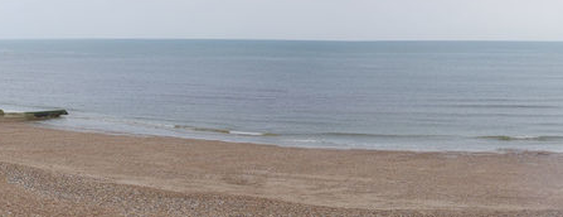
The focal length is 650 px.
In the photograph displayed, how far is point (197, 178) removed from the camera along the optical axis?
2471 centimetres

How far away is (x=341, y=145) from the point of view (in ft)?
120

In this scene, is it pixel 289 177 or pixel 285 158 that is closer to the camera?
pixel 289 177

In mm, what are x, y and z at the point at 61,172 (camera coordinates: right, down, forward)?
(-7830, 2265, 23633)

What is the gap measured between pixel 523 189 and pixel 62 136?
81.1 feet

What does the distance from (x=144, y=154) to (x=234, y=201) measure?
42.2 feet

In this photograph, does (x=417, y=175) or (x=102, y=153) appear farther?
(x=102, y=153)

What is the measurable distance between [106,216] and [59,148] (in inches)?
662

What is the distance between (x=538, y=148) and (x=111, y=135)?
2426 cm

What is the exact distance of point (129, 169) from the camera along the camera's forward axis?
86.3ft

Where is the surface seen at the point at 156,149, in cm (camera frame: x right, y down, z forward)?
(-612, 202, 3237)

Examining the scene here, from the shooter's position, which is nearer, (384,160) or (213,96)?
(384,160)

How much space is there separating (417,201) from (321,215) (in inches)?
196

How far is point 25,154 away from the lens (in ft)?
96.6

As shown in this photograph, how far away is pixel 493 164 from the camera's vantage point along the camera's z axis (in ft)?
94.5

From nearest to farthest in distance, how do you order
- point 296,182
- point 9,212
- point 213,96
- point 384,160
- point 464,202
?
point 9,212 < point 464,202 < point 296,182 < point 384,160 < point 213,96

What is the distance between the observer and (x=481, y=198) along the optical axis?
69.4ft

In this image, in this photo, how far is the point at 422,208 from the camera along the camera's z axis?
1923 cm

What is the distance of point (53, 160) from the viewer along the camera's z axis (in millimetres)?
27880

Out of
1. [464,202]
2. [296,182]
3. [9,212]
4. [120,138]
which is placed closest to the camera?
[9,212]

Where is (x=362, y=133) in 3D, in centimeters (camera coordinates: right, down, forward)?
(517, 158, 4124)

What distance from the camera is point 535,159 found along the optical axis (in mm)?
30216

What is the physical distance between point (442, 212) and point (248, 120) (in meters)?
30.3
